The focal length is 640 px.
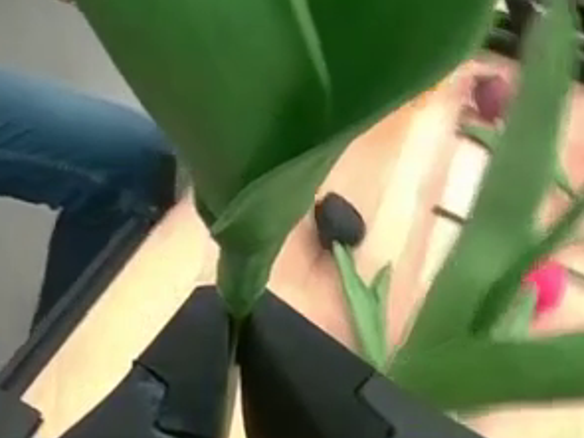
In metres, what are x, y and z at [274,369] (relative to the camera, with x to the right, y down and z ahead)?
(-0.003, 0.019, 0.081)

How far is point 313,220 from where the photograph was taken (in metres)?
0.51

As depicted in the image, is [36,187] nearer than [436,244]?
No

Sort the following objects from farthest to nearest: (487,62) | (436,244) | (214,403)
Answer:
(487,62), (436,244), (214,403)

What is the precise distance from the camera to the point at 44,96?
0.78 metres

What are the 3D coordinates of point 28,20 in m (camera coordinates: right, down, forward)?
(-0.912, -0.689, 2.080)

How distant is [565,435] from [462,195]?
0.696 feet

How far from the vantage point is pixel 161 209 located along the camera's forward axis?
47.0 centimetres

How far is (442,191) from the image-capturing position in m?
0.57

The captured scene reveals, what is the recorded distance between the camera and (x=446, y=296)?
0.15 metres

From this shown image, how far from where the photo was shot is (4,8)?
2.10 meters

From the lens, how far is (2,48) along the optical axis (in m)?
1.93

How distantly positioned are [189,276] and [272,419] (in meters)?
0.36

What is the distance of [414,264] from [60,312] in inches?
10.33

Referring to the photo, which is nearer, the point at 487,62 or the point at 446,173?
the point at 446,173

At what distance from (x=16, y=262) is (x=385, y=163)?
3.208 ft

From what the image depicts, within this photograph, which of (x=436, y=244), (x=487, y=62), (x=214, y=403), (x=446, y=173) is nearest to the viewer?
(x=214, y=403)

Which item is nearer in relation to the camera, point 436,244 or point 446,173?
point 436,244

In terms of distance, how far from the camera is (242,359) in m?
0.10

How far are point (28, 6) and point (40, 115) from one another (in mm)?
1638

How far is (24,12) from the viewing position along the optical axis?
82.83 inches

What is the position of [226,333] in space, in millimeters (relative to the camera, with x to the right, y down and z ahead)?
(-9, 15, 85)

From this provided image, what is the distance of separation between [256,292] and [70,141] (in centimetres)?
72.7
